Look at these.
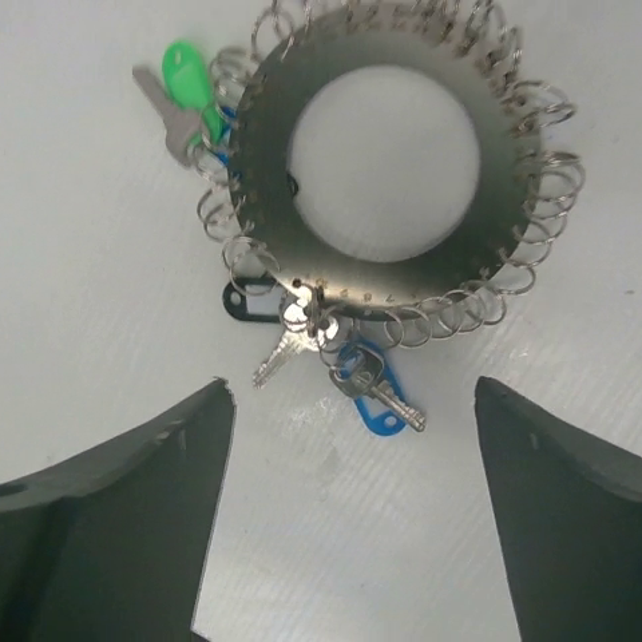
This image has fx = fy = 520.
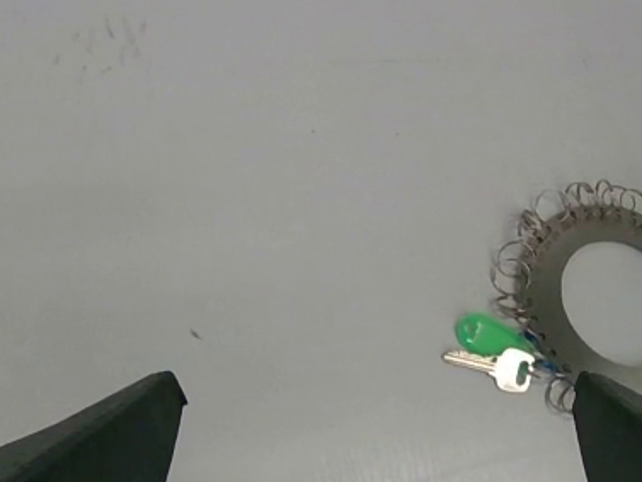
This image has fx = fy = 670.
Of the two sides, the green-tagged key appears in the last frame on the right.
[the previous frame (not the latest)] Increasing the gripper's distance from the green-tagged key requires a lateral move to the right.
